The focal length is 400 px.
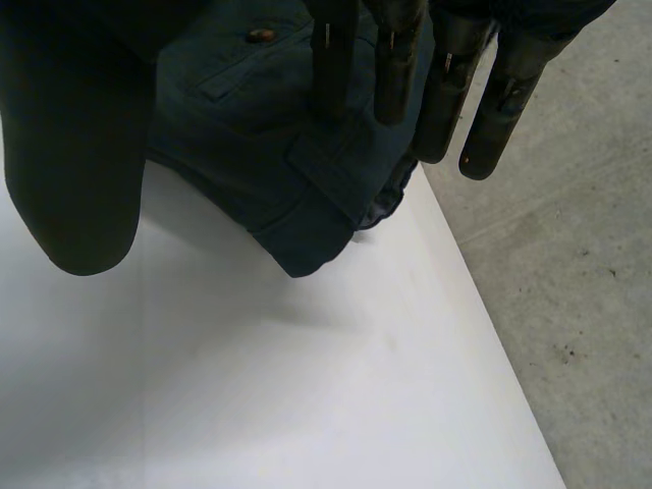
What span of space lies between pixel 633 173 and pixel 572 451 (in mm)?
370

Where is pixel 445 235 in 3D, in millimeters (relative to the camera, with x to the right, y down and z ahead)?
(191, -8, 623)

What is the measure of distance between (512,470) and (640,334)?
0.247m

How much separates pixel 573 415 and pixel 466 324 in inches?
7.35

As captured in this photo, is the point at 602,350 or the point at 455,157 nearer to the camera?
the point at 602,350

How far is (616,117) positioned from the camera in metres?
0.559

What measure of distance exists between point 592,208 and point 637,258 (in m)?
0.085

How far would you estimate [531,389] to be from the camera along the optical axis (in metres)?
0.542

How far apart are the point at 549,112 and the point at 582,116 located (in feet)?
0.154

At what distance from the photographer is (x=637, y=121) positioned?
54.3cm

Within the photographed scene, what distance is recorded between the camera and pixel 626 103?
21.90 inches

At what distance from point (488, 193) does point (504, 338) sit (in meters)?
0.231

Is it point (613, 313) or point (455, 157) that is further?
point (455, 157)

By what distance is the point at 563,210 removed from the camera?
574 mm

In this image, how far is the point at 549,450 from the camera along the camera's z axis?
0.511 meters

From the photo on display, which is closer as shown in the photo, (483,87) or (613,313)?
(613,313)

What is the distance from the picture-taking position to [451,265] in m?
0.563

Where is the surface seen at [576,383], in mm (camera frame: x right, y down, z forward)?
(328, 184, 513)

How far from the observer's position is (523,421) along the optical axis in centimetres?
48.7

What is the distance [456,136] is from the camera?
2.324 feet

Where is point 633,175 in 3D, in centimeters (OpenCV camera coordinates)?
(41.4, -8.7, 53.0)
